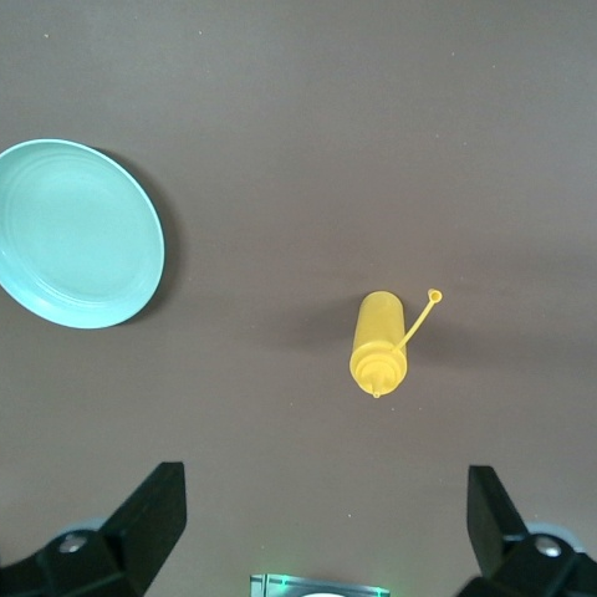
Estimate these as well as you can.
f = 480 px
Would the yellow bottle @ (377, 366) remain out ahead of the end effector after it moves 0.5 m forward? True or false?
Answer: false
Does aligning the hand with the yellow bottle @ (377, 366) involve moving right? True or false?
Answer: true
